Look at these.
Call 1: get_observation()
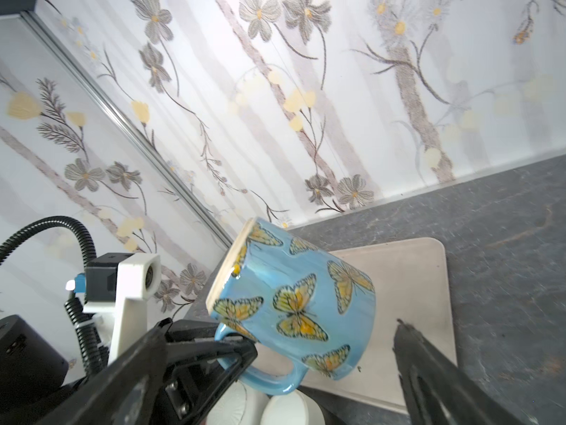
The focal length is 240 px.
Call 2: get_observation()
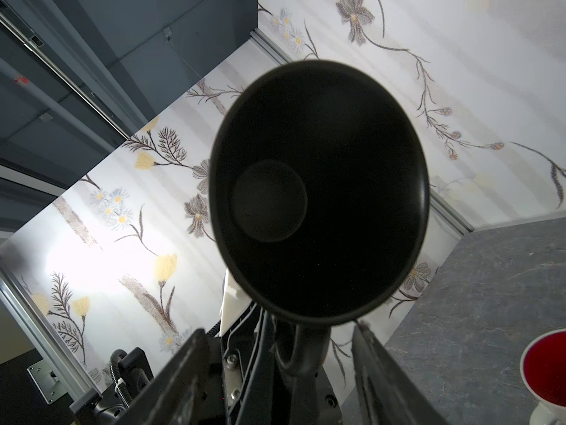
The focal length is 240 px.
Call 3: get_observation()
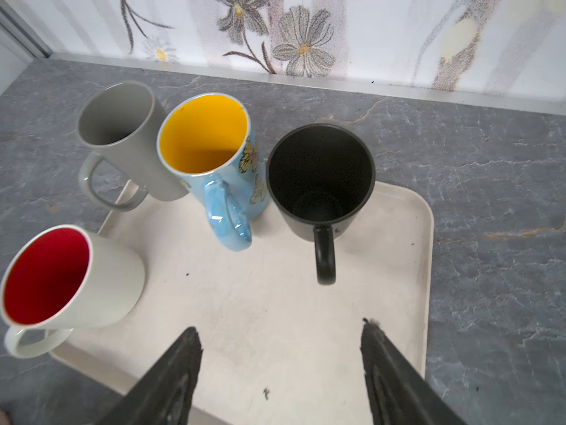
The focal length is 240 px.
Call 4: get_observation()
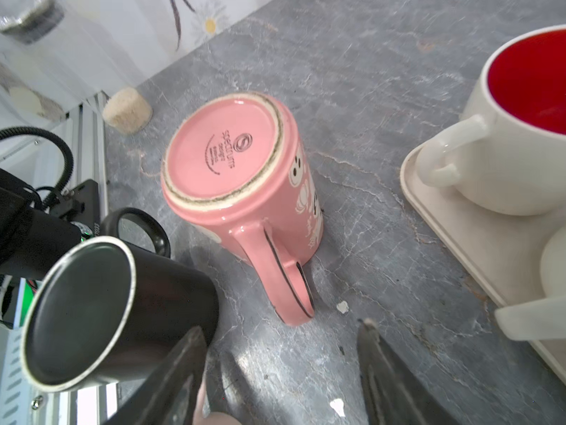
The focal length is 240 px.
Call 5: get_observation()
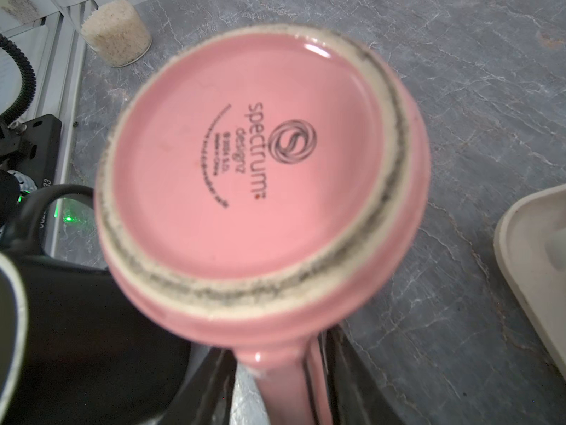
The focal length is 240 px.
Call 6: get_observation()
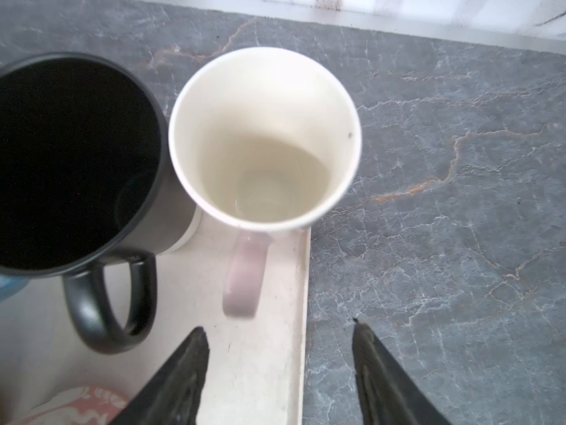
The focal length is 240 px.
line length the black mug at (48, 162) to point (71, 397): 13.0 centimeters
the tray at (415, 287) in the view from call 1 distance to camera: 40.8 centimeters
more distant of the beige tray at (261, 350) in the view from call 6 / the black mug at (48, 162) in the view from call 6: the beige tray
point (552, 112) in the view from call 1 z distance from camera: 43.5 centimeters
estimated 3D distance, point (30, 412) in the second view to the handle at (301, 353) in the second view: 94.4 centimeters
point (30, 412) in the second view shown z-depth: 62.1 centimeters
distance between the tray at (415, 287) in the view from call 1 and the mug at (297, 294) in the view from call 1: 32.7 centimeters
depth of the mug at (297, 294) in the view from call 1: 16.7 centimeters
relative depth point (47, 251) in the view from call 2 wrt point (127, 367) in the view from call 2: 34.7 centimeters
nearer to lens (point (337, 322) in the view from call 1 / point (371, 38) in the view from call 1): point (337, 322) in the view from call 1
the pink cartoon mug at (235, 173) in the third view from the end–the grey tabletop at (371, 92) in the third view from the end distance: 21.9 centimeters
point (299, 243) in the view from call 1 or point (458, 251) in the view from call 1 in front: point (299, 243) in the view from call 1
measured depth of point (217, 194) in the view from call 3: 19.3 centimeters
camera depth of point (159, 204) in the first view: 87.8 centimeters
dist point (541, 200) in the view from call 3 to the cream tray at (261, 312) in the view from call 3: 32.7 centimeters
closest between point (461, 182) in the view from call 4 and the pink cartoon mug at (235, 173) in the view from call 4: the pink cartoon mug at (235, 173) in the view from call 4
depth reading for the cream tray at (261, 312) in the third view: 25.5 centimeters
